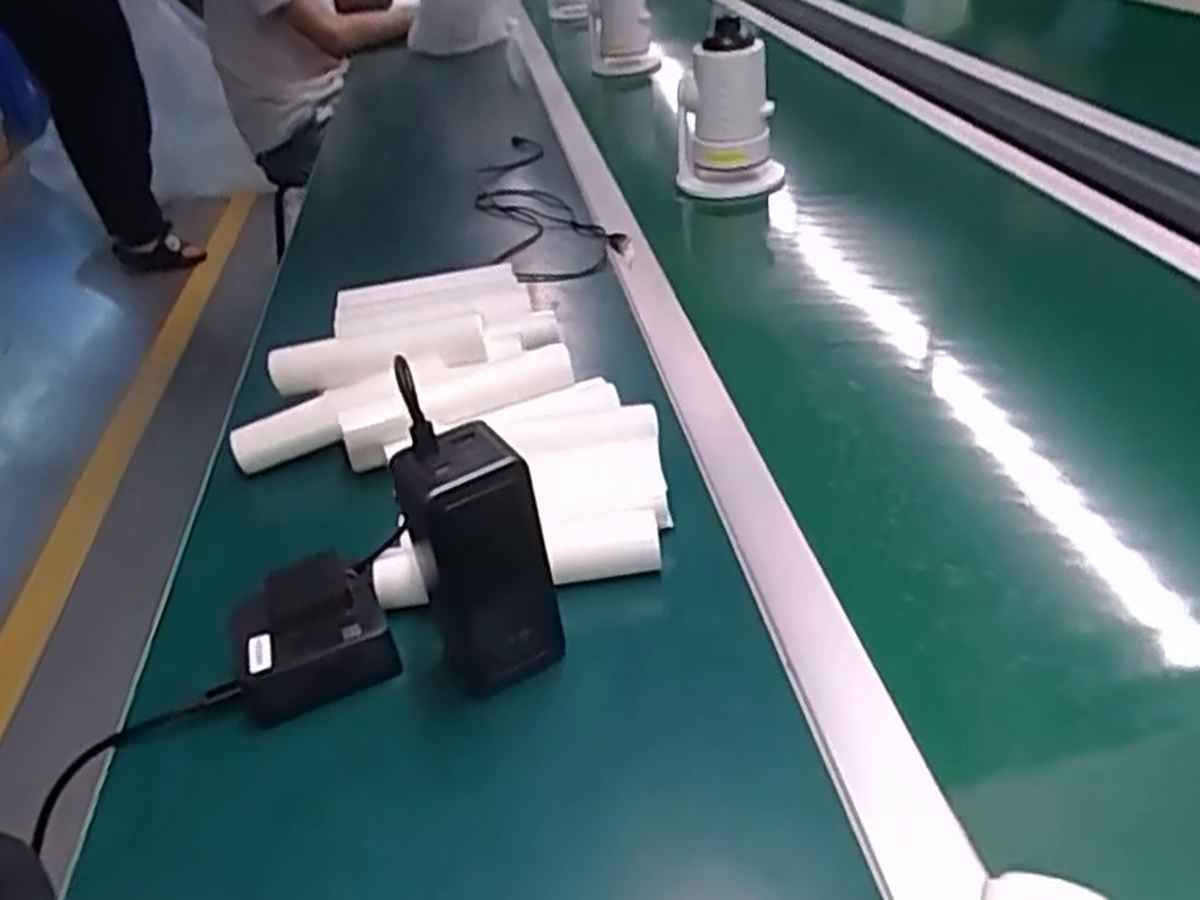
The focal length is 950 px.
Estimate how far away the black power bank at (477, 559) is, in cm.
48.5
